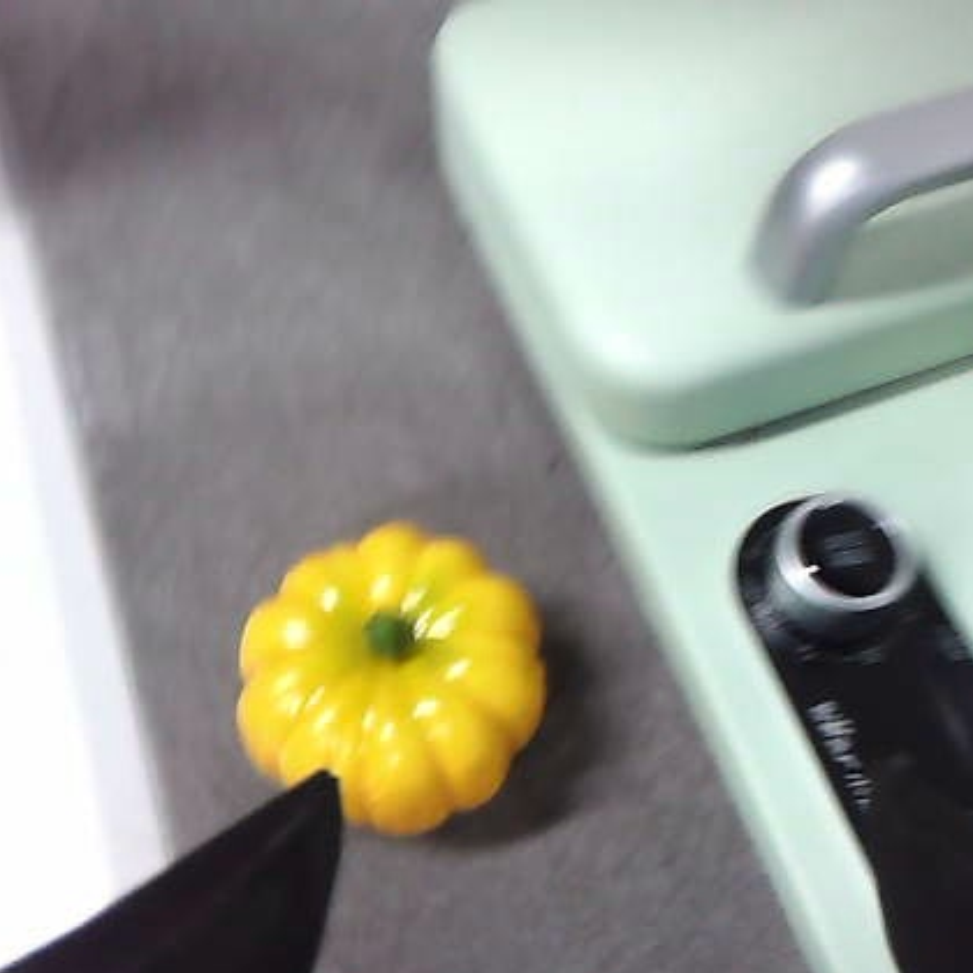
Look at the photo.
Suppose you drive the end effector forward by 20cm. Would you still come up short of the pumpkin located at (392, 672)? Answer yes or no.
no
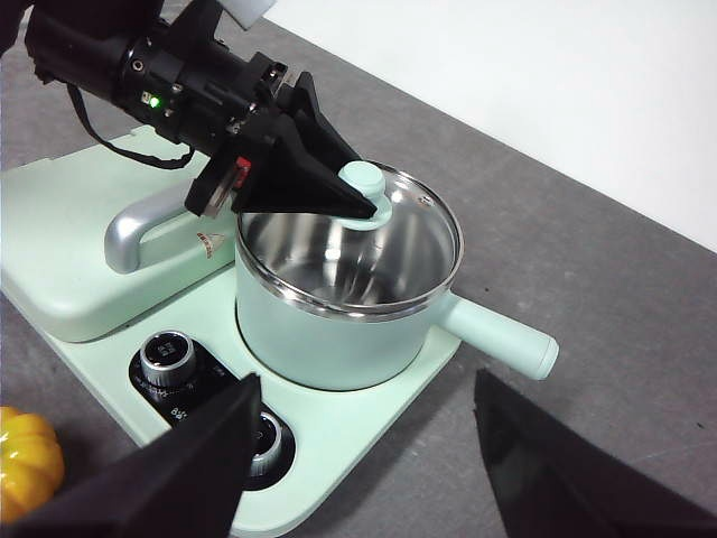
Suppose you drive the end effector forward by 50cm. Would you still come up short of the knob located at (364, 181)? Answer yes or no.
no
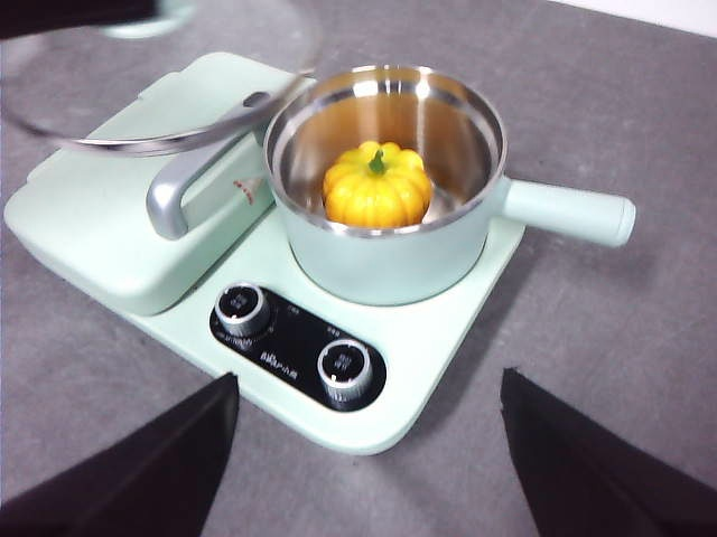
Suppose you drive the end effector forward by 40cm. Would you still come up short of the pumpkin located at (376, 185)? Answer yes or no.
no
